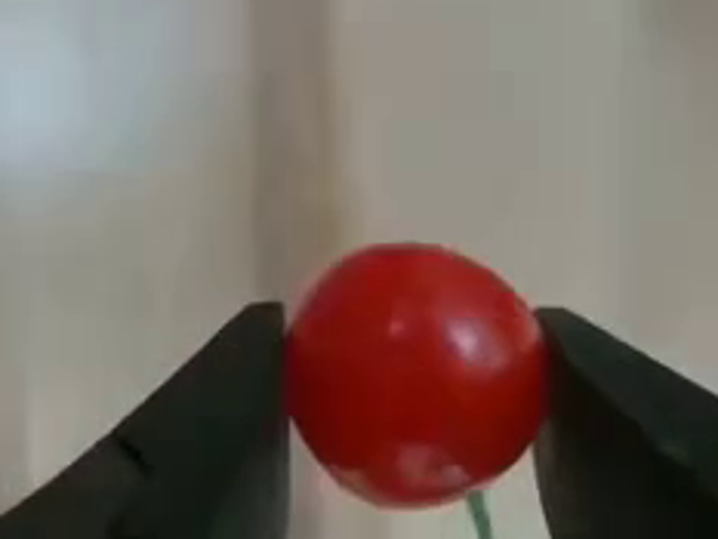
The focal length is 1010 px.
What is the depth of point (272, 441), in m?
0.08
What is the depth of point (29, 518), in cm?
6.3
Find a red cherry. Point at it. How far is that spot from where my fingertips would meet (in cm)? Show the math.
Where the fingertips would meet: pixel (435, 350), depth ≈ 10.9 cm
Red cherry: pixel (414, 337), depth ≈ 9.0 cm
Ahead = object depth − fingertip depth = 9.0 − 10.9 = -1.9 cm
Right of the fingertips ≈ -0.4 cm
Down from the fingertips ≈ -0.4 cm
Distance = √(ahead² + right² + down²) = √((-1.9)² + (-0.4)² + (-0.4)²) = 2.0 cm
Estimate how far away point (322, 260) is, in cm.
15.3
